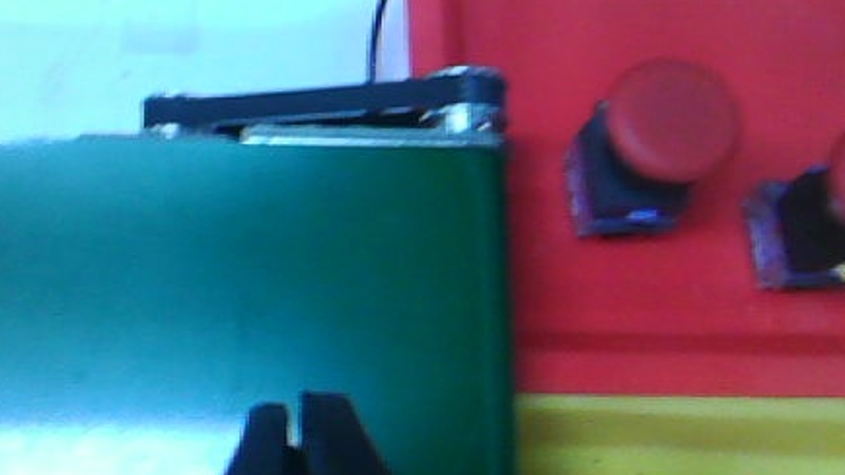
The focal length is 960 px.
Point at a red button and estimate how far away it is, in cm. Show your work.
Position in the image: (672, 115)
Edge pixels: (608, 120), (738, 120)
Apparent size = 738 - 608 = 130 px
Physical size ≈ 3.6 cm
Depth = focal length * physical size / apparent size = 960 * 3.6 / 130 = 26.6 cm
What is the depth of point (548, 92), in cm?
36.2
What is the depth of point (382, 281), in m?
0.27
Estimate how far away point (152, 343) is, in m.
0.27
